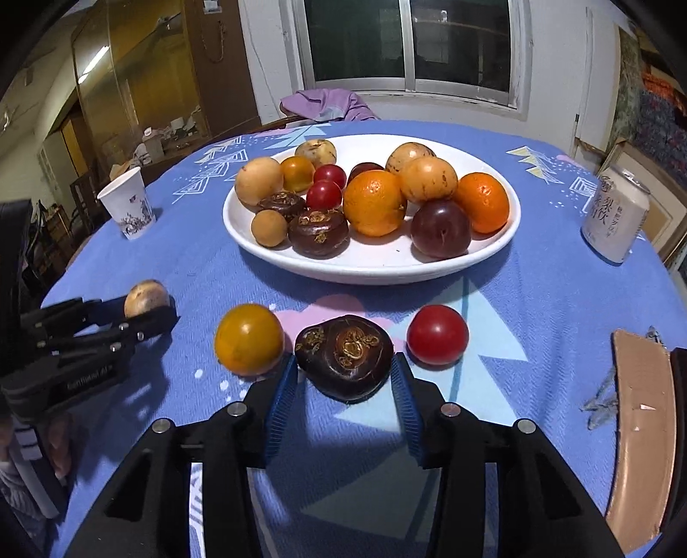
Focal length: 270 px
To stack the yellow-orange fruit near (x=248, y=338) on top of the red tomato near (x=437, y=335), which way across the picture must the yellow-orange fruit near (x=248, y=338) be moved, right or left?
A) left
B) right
B)
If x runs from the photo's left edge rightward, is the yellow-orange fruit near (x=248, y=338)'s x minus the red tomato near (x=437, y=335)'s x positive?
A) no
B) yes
A)
